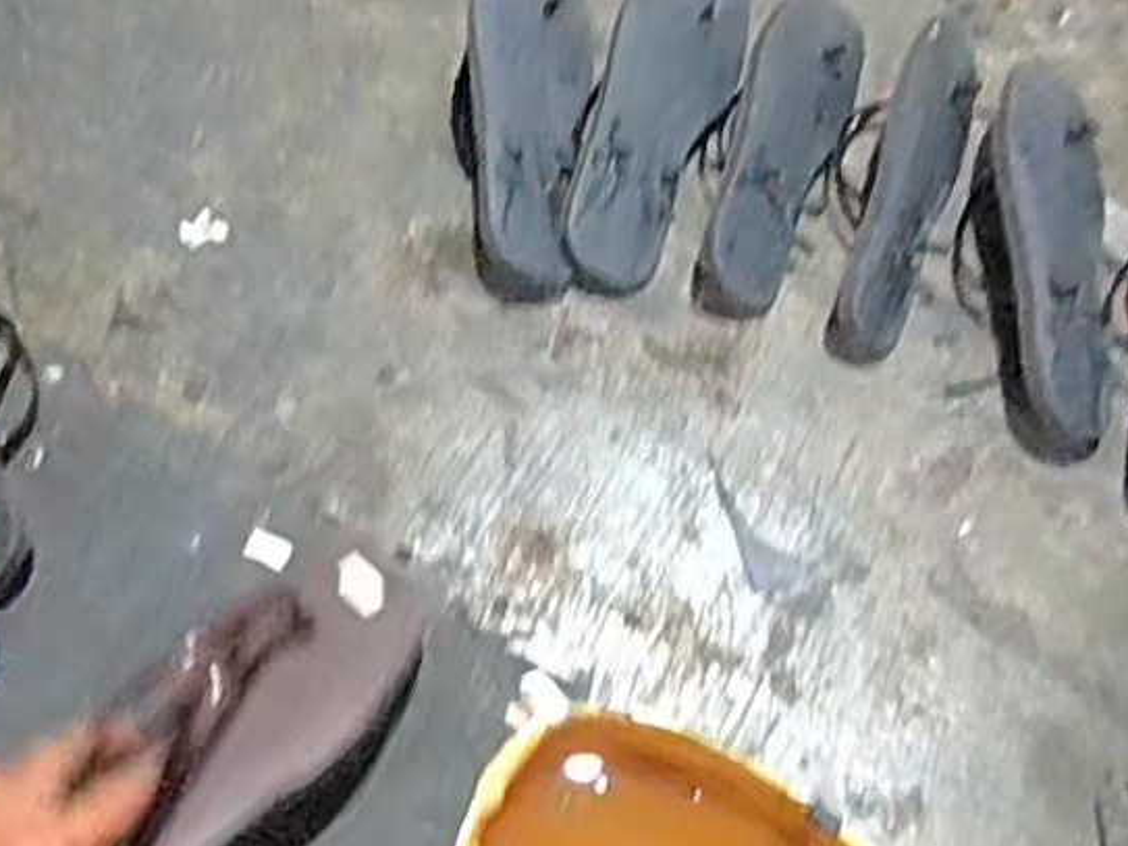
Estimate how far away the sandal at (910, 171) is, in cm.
74.5
